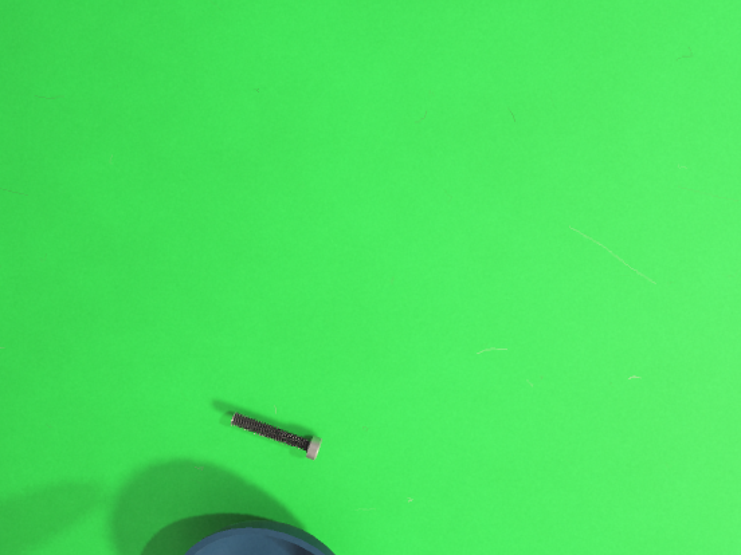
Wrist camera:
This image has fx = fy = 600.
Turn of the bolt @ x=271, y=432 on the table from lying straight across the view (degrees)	19
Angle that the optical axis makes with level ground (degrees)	74
